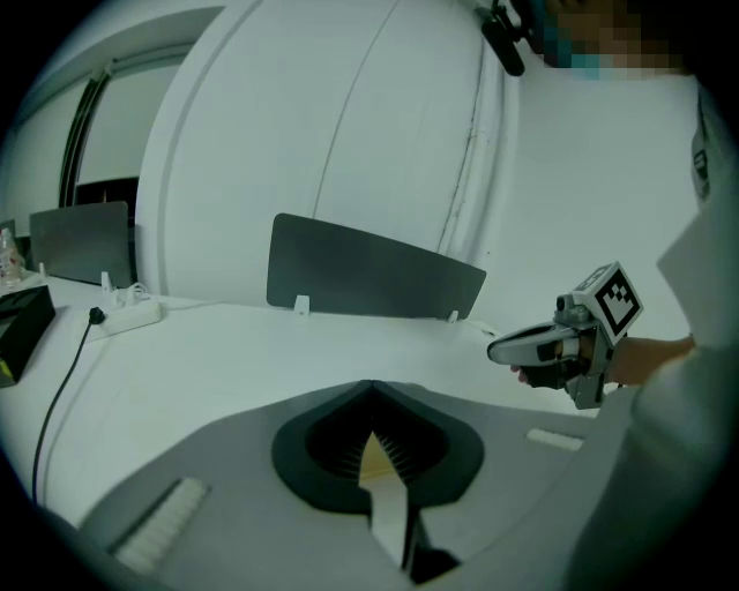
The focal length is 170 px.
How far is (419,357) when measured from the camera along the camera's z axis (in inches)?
16.89

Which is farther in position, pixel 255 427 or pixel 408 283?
pixel 408 283

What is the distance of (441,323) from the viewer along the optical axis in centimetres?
67.9

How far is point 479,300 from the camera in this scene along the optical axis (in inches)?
32.23

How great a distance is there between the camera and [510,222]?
66.9cm

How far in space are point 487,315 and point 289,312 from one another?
0.917 meters

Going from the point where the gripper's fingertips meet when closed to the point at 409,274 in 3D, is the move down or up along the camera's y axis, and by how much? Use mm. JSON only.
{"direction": "up", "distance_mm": 117}

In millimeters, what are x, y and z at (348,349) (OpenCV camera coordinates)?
(-48, 127, 389)

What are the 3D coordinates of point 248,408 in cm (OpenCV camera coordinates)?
(-17.2, 16.3, 19.3)

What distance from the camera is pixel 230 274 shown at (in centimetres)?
45.0

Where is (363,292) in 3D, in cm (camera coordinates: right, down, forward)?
(-1.8, -0.5, 51.0)

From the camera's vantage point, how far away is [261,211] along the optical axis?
42.3cm

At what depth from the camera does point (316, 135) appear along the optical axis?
389 millimetres

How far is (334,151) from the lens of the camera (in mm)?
429

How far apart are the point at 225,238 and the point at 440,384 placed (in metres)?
0.682

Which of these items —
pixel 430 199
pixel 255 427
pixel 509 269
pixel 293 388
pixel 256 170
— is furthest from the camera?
pixel 509 269

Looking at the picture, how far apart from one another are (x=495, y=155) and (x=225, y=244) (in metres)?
1.210

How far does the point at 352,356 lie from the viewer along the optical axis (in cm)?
37.2

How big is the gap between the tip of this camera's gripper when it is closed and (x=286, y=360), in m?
0.264

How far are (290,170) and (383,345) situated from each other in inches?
21.70

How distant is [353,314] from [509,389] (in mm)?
502

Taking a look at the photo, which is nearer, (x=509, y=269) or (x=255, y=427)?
(x=255, y=427)

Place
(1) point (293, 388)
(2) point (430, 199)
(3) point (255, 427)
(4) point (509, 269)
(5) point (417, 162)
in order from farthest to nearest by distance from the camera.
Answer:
(4) point (509, 269) → (2) point (430, 199) → (5) point (417, 162) → (1) point (293, 388) → (3) point (255, 427)

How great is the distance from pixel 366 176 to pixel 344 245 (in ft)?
0.870

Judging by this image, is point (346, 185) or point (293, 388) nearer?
point (293, 388)

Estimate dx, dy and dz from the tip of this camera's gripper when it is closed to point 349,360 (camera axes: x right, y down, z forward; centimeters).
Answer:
(-5.0, 8.8, 24.5)

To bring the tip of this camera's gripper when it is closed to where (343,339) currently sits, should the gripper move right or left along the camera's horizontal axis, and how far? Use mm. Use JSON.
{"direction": "left", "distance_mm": 71}
